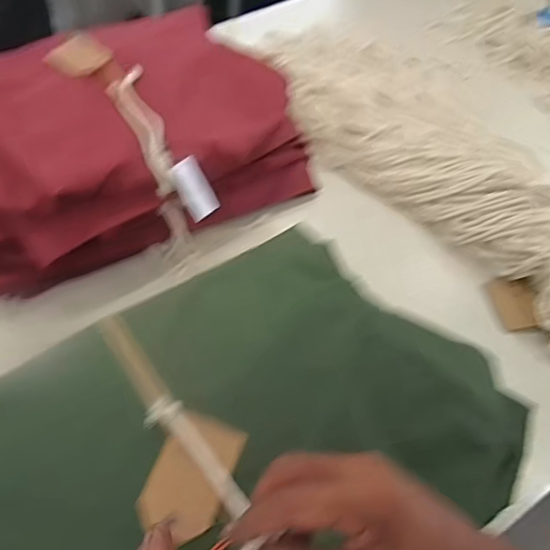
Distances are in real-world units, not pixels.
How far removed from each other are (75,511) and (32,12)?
207.8cm

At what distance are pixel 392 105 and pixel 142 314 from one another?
0.874 metres

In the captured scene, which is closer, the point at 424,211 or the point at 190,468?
the point at 190,468

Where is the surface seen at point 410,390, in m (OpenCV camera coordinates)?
(0.117, 0.105, 0.453)

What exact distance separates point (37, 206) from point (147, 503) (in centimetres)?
47.8

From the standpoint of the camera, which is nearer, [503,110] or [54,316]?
[54,316]

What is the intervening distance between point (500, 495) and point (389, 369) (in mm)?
148

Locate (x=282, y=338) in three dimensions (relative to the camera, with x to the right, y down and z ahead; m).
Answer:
(0.005, 0.063, 0.477)

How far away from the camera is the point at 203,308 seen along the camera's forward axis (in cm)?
49.1

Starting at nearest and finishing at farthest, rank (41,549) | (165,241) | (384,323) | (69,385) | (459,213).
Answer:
(41,549) → (69,385) → (384,323) → (165,241) → (459,213)

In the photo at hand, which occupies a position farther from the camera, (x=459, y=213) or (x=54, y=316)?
(x=459, y=213)

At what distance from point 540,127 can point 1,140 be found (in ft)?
3.398

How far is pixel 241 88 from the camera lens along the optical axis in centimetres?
87.0

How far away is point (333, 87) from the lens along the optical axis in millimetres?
1187

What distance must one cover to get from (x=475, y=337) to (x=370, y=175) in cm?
36.8

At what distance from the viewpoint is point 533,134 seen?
3.934 feet

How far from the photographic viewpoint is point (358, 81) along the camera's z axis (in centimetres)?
120.3

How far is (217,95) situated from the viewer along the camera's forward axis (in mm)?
850

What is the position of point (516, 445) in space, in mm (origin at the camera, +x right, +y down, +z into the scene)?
(217, 159, 469)

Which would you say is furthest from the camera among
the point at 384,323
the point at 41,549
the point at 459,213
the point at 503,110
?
the point at 503,110

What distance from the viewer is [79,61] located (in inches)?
30.80

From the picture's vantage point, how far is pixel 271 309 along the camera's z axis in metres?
0.495

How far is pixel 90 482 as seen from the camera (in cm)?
39.1
